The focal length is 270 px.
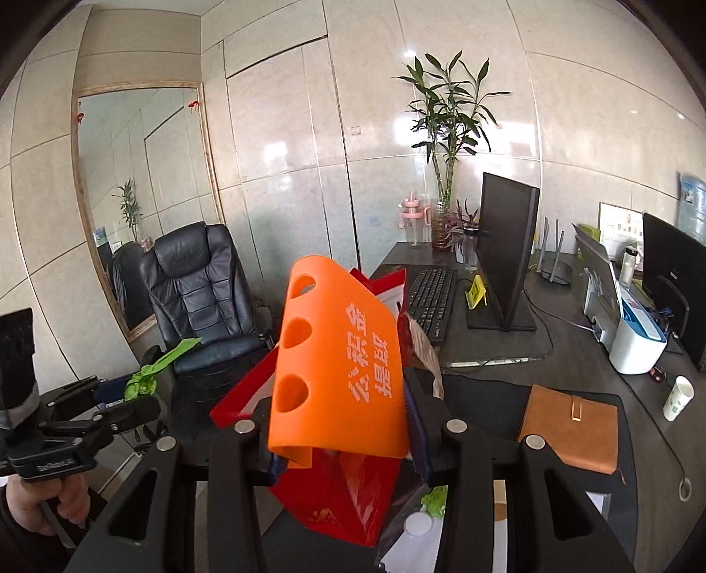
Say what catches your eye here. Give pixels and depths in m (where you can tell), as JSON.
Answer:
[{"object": "paper cup", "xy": [677, 396]}, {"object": "curved orange holder", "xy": [337, 361], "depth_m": 0.077}, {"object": "red bag", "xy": [348, 489], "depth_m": 0.166}, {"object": "tan notebook", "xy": [569, 433]}, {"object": "desk", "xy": [573, 366], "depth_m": 0.464}]

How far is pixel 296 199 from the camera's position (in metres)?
1.530

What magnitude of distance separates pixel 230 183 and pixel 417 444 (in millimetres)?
1980

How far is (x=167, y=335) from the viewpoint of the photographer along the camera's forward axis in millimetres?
1114

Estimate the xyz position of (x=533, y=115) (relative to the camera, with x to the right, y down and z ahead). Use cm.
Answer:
(86.9, -89.0, 80.4)

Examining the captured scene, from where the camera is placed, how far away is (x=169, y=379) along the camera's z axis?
135.4cm

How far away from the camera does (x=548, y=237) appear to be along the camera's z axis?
3.434ft

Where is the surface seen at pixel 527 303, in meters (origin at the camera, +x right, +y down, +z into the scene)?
(0.559, -0.007, 0.716)

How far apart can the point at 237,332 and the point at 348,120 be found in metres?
1.225

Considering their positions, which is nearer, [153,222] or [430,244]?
[430,244]

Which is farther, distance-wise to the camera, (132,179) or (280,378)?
(132,179)

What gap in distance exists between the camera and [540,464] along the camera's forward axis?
0.171 feet

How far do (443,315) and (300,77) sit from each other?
1.466 metres

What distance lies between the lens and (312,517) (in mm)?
255

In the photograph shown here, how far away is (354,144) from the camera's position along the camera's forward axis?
1238 mm

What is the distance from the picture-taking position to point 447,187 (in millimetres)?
1089

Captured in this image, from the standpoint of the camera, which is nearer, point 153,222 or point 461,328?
point 461,328

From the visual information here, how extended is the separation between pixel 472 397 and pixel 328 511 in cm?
36.1
